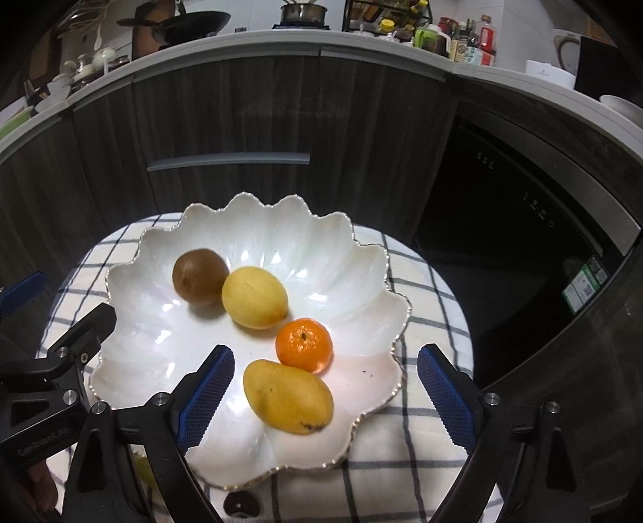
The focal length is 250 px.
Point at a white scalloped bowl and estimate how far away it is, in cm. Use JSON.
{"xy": [331, 276], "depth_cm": 26.0}
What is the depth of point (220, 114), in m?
0.559
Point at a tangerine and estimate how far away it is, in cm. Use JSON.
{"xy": [302, 344], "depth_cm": 18.7}
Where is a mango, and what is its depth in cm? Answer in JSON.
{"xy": [291, 400], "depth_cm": 15.0}
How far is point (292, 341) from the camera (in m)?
0.188
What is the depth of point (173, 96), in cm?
48.2
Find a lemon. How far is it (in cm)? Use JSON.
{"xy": [255, 298], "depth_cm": 20.0}
